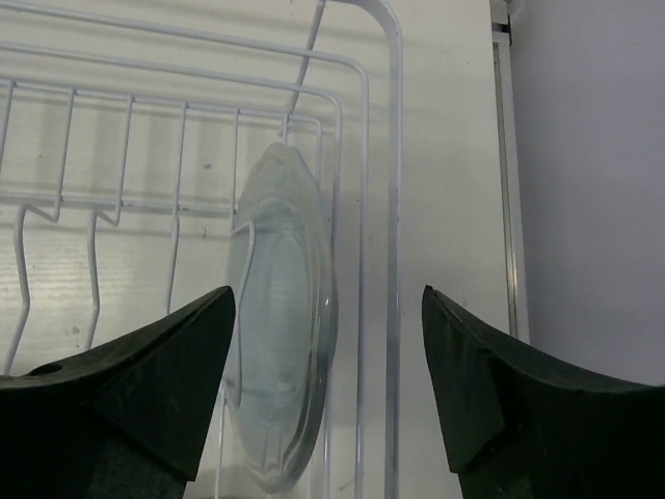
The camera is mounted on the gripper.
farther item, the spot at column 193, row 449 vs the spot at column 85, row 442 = the spot at column 193, row 449
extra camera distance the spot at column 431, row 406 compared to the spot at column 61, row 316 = 4.8 cm
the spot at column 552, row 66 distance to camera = 32.0 cm
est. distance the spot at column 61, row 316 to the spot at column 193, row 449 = 16.8 cm
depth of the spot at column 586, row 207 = 28.7 cm
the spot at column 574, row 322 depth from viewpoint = 29.7 cm
